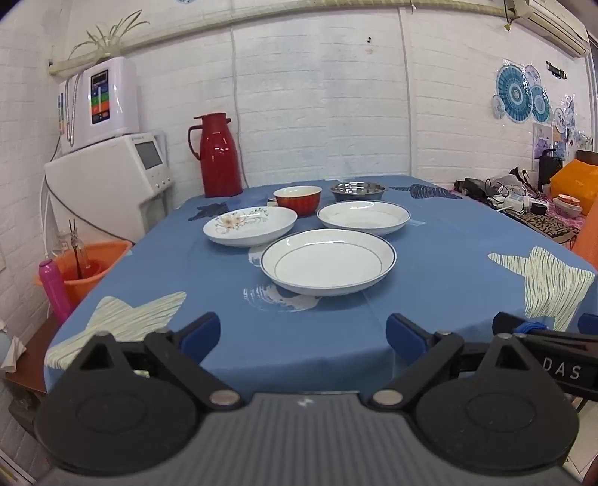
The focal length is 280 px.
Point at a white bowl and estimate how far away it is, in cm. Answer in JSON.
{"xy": [250, 227], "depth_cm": 57.7}
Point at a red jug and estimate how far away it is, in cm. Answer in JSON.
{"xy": [219, 161], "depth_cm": 88.3}
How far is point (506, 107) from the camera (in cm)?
102.0
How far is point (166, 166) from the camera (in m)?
0.92
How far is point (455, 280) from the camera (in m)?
0.33
